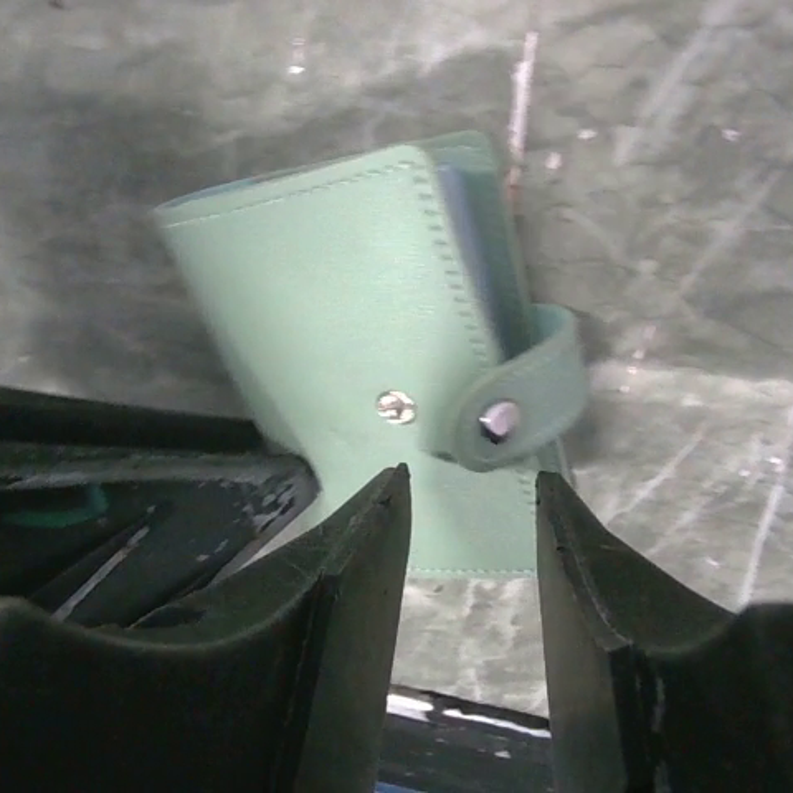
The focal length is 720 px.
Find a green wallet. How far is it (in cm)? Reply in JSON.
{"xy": [398, 356], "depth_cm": 14.9}
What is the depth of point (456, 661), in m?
0.250
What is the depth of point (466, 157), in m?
0.157
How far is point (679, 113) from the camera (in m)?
0.145
